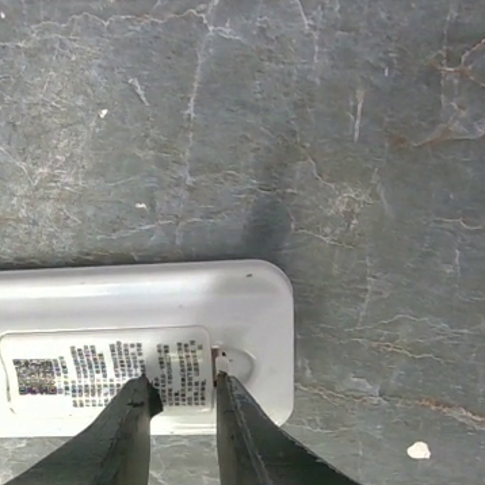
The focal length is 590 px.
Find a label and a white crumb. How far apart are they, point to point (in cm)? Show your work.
Label: pixel (69, 367), depth ≈ 16.0 cm
White crumb: pixel (420, 451), depth ≈ 18.1 cm
Difference in the image plane ≈ 10.8 cm
Depth difference = 18.1 − 16.0 = 2.1 cm
Straight-line distance = √(difference in the image plane² + depth difference²) = √(10.8² + 2.1²) = 11.0 cm
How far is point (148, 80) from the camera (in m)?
0.150
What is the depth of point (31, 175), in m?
0.161
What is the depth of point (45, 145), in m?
0.157
